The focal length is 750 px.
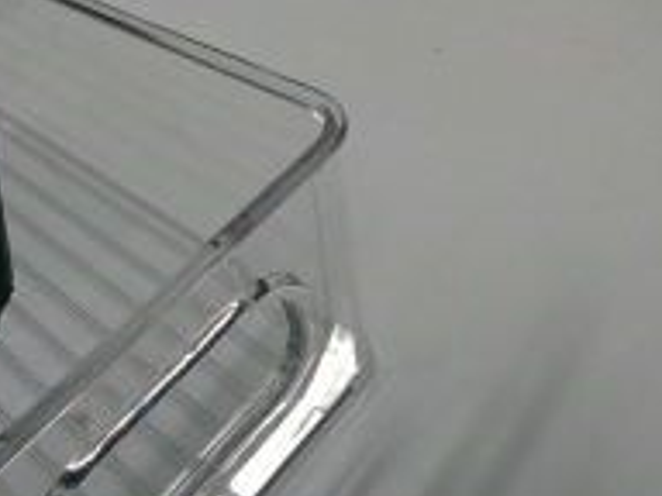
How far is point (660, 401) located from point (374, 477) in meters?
0.062

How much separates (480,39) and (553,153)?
5.8 cm

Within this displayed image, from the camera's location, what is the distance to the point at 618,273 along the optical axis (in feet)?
0.601

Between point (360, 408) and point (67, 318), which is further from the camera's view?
point (67, 318)

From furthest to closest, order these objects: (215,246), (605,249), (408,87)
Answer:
(408,87), (605,249), (215,246)

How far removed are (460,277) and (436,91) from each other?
0.072m

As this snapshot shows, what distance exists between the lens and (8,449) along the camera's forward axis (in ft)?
0.310

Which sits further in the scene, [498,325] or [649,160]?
[649,160]

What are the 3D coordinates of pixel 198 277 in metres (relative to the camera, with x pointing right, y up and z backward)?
(-0.019, -0.004, -0.106)

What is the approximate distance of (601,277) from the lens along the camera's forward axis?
0.183m

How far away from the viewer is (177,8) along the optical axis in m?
0.288

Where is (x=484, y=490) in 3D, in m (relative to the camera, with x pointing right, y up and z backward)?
(0.031, -0.049, -0.156)

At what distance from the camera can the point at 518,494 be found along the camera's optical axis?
0.155 meters

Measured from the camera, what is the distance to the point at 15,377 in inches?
7.48

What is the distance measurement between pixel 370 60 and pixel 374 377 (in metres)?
0.118

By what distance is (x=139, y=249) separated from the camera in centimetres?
21.1

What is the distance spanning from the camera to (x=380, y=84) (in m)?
0.240
